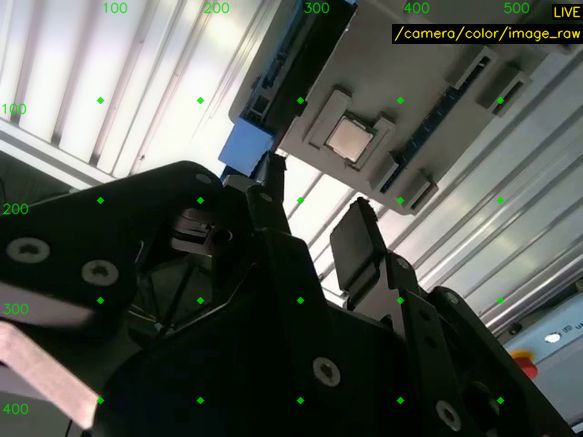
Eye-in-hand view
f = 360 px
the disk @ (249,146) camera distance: 18.3 cm
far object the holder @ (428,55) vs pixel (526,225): pixel (526,225)
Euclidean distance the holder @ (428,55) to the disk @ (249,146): 19.9 cm
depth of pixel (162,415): 5.5 cm
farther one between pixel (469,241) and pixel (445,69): pixel (469,241)
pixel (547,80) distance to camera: 30.7 cm
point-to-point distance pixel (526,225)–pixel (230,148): 34.7 cm
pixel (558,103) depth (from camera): 31.6 cm
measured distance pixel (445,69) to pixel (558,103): 11.2 cm
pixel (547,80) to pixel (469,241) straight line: 17.2 cm
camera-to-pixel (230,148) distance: 18.4 cm
